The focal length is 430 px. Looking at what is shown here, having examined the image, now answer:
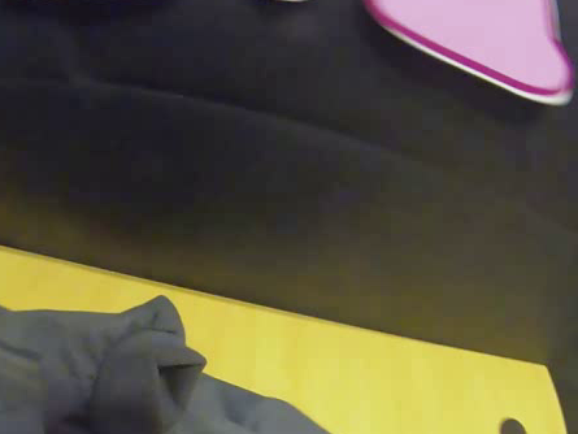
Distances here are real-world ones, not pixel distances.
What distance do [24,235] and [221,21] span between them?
32.8cm

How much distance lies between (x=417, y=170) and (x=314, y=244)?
0.392ft

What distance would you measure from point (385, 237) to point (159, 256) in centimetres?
21.6

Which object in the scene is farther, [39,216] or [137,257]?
[137,257]

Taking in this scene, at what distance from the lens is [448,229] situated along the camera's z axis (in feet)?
1.151

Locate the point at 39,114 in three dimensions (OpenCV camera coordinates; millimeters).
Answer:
(-174, -93, 261)

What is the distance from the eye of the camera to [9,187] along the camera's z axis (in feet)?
1.040

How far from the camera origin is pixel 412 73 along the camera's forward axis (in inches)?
9.97

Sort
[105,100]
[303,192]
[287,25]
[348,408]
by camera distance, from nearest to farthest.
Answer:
[287,25] → [105,100] → [303,192] → [348,408]

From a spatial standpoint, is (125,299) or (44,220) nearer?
(44,220)

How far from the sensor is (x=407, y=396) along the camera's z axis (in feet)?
1.317

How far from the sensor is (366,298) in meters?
0.425

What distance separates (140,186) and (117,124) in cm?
6.7

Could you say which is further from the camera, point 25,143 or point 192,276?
point 192,276

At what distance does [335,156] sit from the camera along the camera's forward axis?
301 mm

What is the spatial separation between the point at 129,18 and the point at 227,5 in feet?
0.198

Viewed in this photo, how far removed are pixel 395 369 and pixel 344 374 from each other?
0.071 metres

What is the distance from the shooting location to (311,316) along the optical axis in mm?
457

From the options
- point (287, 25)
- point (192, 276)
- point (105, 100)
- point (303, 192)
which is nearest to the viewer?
point (287, 25)

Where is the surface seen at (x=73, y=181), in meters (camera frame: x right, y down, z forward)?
(-0.176, -0.038, 0.313)

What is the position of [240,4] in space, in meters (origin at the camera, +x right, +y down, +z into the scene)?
(-0.012, -0.141, 0.219)

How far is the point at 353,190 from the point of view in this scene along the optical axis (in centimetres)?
32.3

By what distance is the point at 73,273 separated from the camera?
15.93 inches
